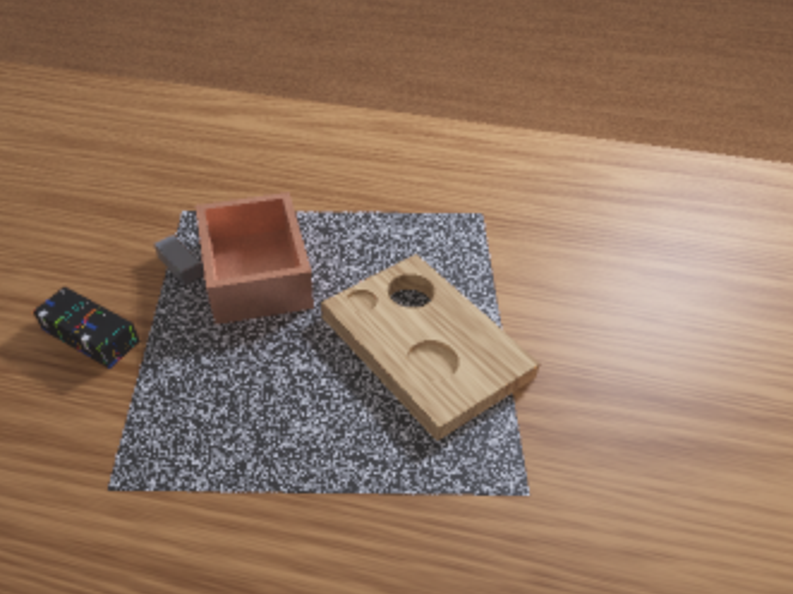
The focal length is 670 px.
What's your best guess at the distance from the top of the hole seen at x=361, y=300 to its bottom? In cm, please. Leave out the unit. 0.5
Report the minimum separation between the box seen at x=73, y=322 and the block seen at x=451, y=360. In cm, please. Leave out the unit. 16.4
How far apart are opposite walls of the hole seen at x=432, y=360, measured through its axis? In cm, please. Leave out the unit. 4.4
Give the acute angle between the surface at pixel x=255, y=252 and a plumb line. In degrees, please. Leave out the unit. 90
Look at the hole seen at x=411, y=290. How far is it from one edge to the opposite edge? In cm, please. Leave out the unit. 4.3
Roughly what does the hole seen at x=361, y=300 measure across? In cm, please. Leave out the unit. 2.8
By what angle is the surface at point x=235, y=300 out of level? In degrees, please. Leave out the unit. 90
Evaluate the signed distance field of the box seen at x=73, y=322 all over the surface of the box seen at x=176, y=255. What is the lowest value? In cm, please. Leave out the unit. 7.4
